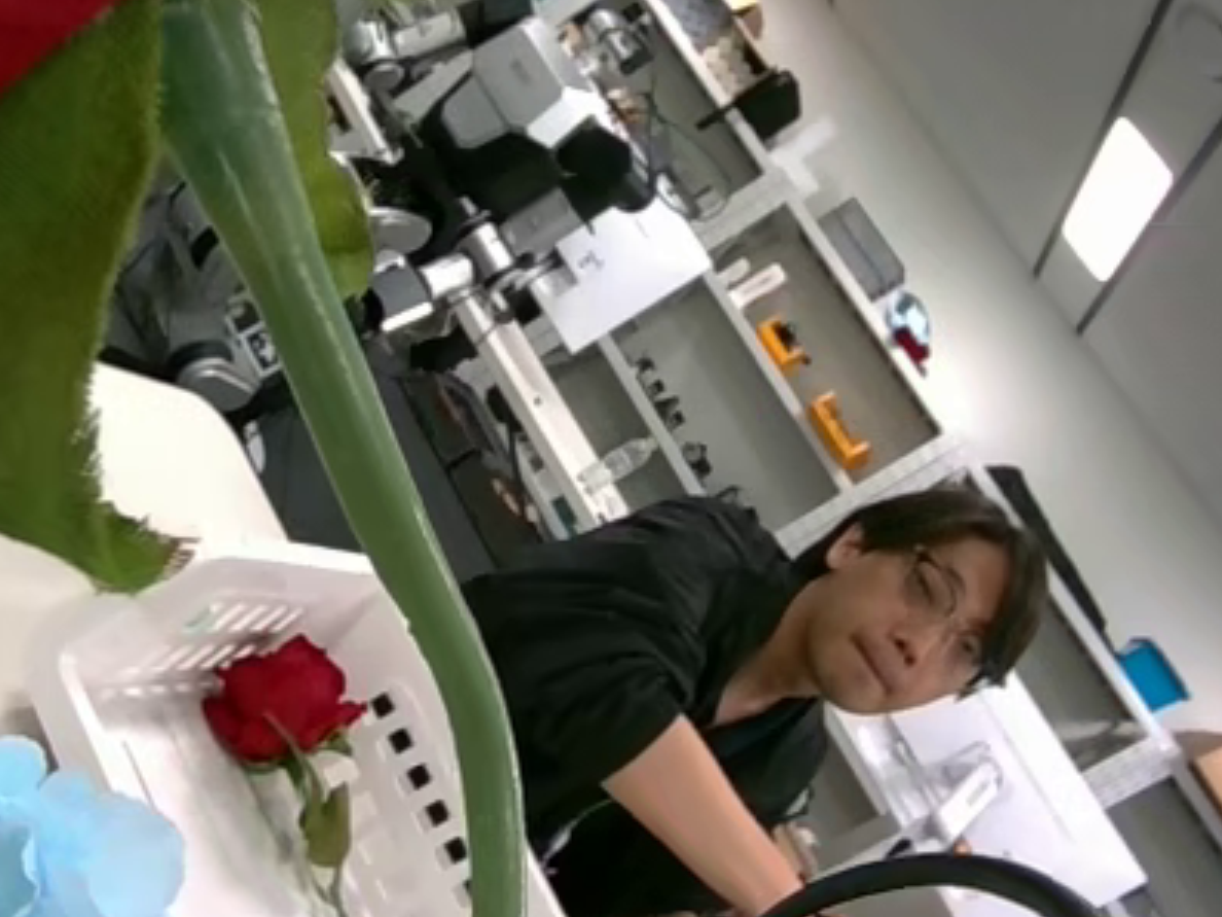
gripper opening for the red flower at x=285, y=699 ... 8 cm.
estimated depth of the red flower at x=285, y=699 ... 69 cm.
